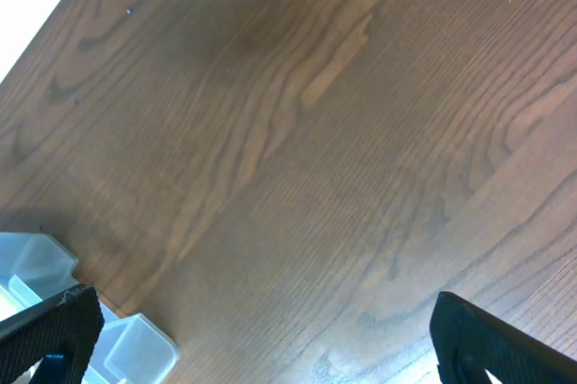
fingertip distance (the container at 29,256) - 390 mm
